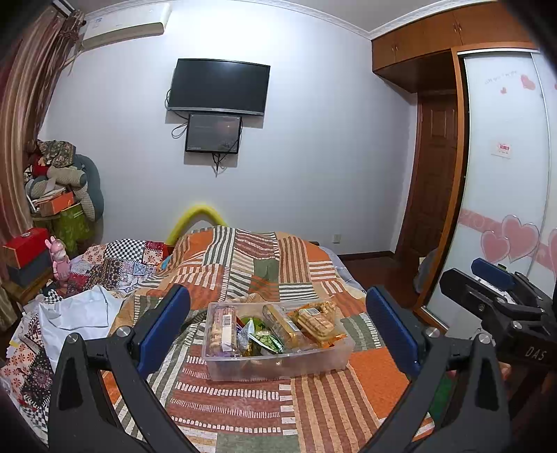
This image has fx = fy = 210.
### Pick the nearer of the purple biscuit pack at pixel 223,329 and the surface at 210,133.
The purple biscuit pack at pixel 223,329

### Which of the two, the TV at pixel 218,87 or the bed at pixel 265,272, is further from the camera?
The TV

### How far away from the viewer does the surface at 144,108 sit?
Around 1.21 m

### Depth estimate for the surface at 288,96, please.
Around 1.51 m

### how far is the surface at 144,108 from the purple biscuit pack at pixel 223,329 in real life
Around 1.66 m

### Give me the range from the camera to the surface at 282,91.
Around 1.48 m

